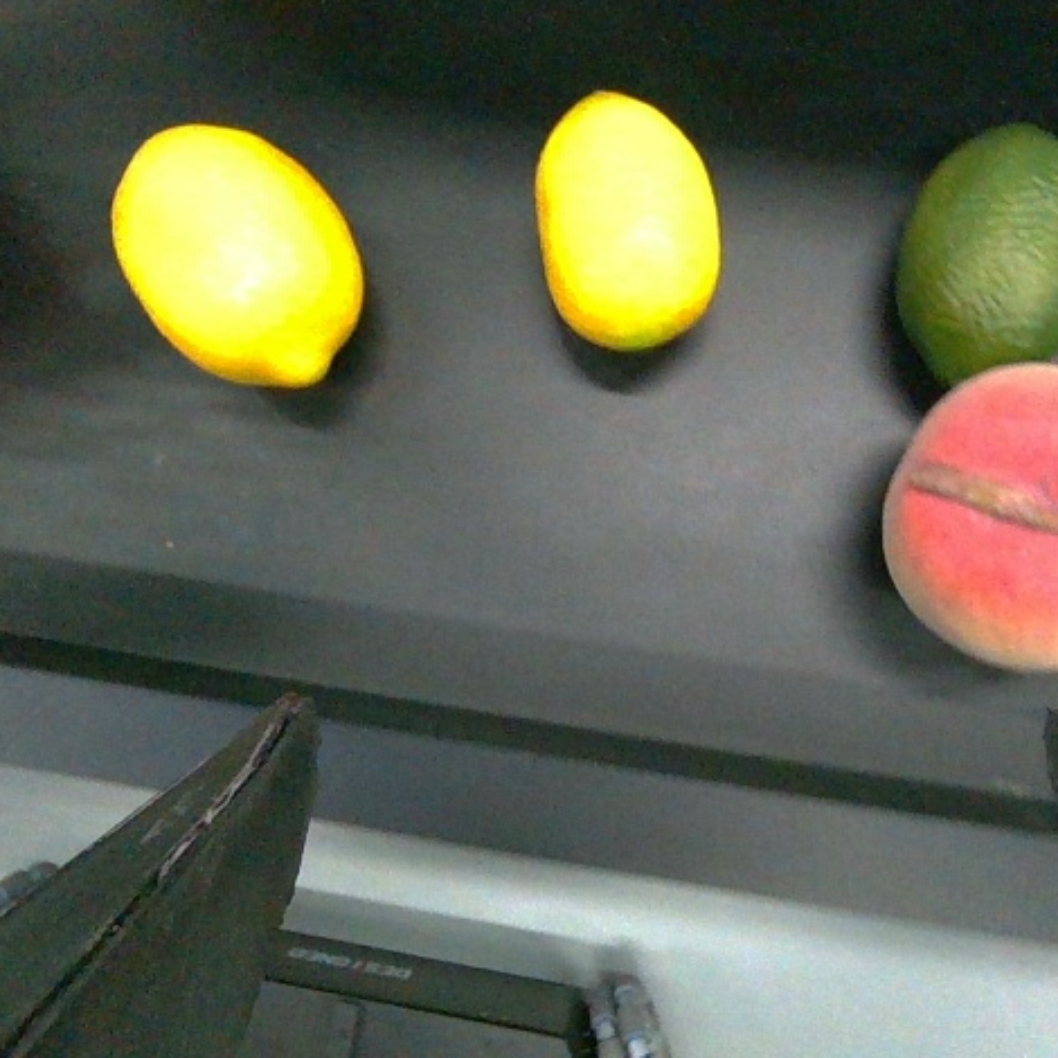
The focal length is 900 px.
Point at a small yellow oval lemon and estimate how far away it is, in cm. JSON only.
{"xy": [237, 257], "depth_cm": 25.2}
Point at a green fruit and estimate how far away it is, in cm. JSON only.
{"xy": [1002, 241], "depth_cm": 24.9}
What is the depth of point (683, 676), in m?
0.284
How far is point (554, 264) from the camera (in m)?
0.270
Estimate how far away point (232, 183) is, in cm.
25.5
